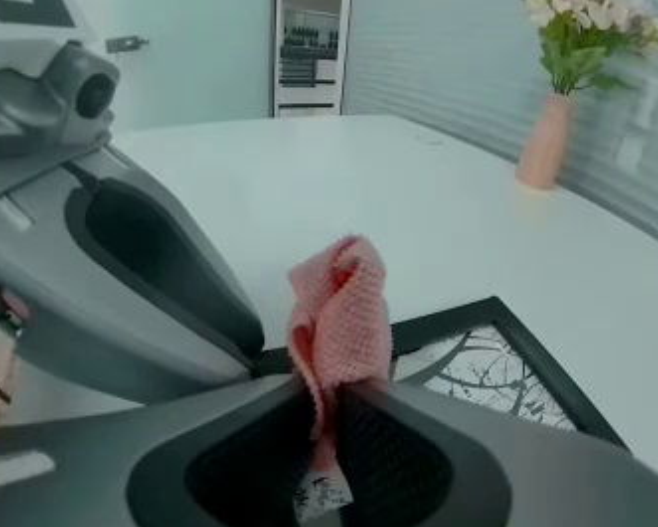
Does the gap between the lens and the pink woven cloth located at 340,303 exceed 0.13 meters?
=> No.
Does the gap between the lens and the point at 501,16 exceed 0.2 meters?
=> Yes.
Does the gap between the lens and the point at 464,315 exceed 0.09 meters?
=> Yes.
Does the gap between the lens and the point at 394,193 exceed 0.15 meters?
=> Yes.
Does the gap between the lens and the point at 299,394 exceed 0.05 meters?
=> Yes.
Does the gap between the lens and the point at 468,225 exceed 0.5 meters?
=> No.
